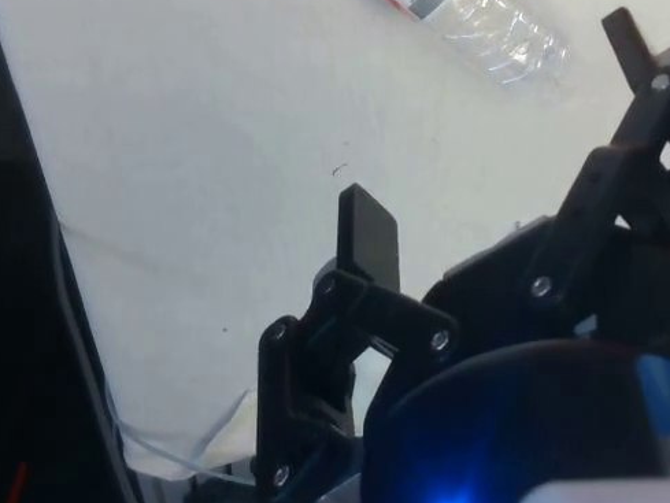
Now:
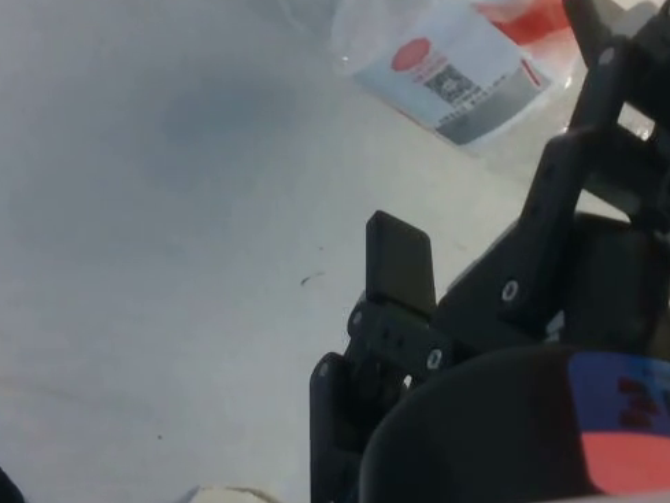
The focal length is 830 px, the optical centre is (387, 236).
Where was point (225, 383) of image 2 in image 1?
[275, 271]
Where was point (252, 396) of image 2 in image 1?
[293, 285]
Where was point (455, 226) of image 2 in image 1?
[431, 124]
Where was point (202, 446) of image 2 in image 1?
[253, 340]
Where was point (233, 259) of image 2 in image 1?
[288, 152]
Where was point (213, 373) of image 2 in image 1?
[267, 260]
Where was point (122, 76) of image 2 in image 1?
[235, 7]
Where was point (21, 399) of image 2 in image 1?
[130, 285]
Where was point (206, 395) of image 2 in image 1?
[261, 283]
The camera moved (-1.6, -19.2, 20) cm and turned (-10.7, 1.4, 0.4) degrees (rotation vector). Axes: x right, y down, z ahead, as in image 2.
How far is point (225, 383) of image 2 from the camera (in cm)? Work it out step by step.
In image 1: (275, 271)
Lens distortion: small
Corrected for the turn = (275, 271) rotated by (10.7, -1.4, -0.4) degrees = (253, 116)
Shift in y = 116 - 383 = -267 px
Pixels from centre = 116 - 236 = -120 px
Depth = (focal length * move down - pixels from centre * move ahead) / shift = (830 * (-19.2) - (-120) * 20) / (-267) = (-15936 - (-2400)) / (-267) = -13536 / (-267) = 50.7 cm
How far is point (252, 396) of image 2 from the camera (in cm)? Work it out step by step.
In image 1: (293, 285)
Lens distortion: small
Corrected for the turn = (293, 285) rotated by (10.7, -1.4, -0.4) degrees = (271, 130)
Shift in y = 130 - 396 = -266 px
Pixels from centre = 130 - 236 = -106 px
Depth = (focal length * move down - pixels from centre * move ahead) / shift = (830 * (-19.2) - (-106) * 20) / (-266) = (-15936 - (-2120)) / (-266) = -13816 / (-266) = 51.9 cm
